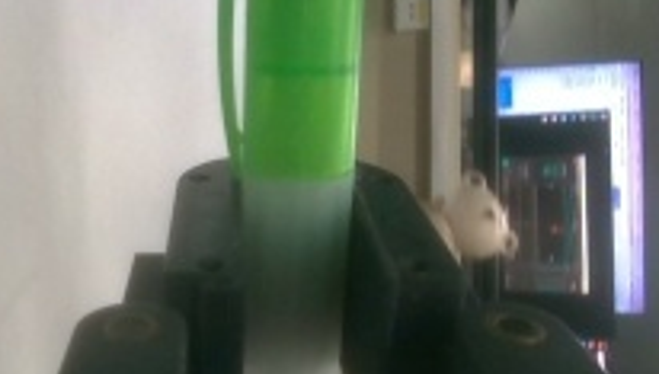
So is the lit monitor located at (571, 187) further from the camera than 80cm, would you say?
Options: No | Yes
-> Yes
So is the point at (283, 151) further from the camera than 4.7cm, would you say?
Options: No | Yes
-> Yes
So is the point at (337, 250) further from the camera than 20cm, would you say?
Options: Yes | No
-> No
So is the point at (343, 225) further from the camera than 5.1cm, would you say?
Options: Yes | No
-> Yes
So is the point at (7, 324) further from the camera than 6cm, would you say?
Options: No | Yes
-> Yes
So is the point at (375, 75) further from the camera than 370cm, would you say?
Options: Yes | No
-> No
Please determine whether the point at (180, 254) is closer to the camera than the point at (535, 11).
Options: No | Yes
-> Yes
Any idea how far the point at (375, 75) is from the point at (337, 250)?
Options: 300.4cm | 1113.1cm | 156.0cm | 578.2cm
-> 156.0cm
